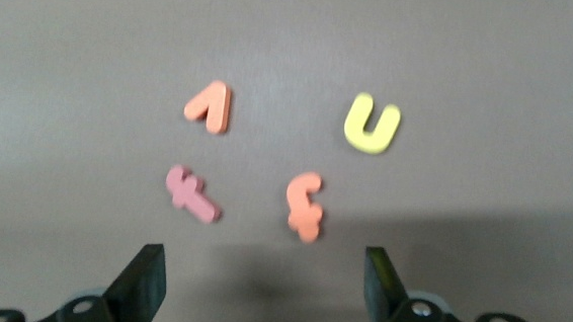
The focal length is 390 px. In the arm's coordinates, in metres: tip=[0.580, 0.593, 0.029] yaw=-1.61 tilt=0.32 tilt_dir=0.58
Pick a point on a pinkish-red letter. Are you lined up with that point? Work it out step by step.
Pinkish-red letter: pixel (191, 192)
Going straight down, the gripper lands at: (285, 244)
Error right in the image ~ -0.048 m
Error up in the image ~ 0.026 m
Image right, in the arm's axes = (cos(yaw), sin(yaw)) = (cos(-1.61), sin(-1.61)) = (-0.039, -0.999)
Image up, in the arm's axes = (-sin(yaw), cos(yaw)) = (0.999, -0.039)
Move = error right * image right + error up * image up = -0.048 * (-0.039, -0.999) + 0.026 * (0.999, -0.039) = (0.028, 0.047) m
New position = tip + move = (0.580, 0.593) + (0.028, 0.047) = (0.608, 0.640) m
Distance to move = sqrt(0.028**2 + 0.047**2) = 0.055 m
Lined up (within 0.02 m)? 0.055 >= 0.02, so no
